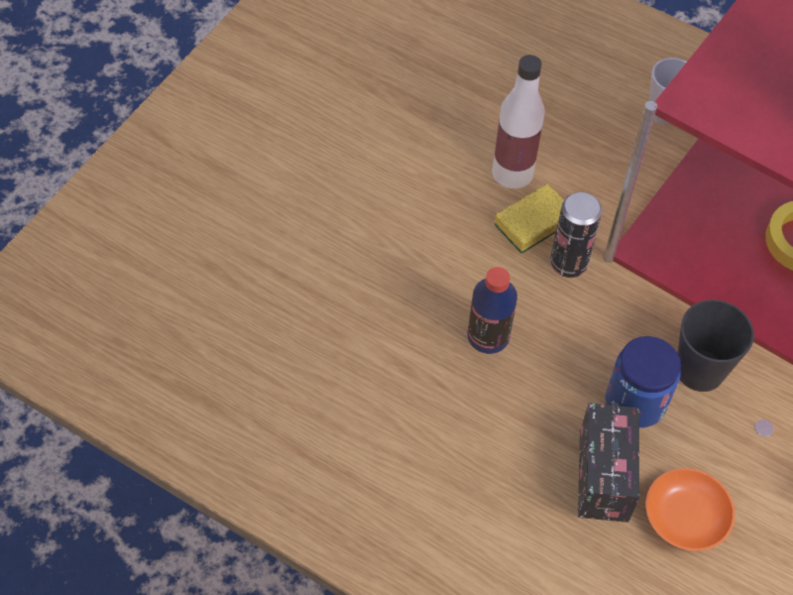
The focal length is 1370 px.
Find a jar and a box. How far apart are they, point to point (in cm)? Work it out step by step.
Jar: pixel (644, 378), depth ≈ 168.1 cm
Box: pixel (609, 462), depth ≈ 165.3 cm
Difference across the image ≈ 11.1 cm
Depth difference = 168.1 - 165.3 = 2.8 cm
Straight-line distance = sqrt(difference across the image^2 + depth difference^2) = sqrt(11.1^2 + 2.8^2) = 11.4 cm
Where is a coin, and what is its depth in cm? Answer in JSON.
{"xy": [763, 427], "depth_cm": 176.7}
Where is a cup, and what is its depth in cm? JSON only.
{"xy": [713, 340], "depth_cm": 180.4}
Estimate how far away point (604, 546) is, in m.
1.676
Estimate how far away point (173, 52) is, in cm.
331.7
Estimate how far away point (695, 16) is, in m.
3.427
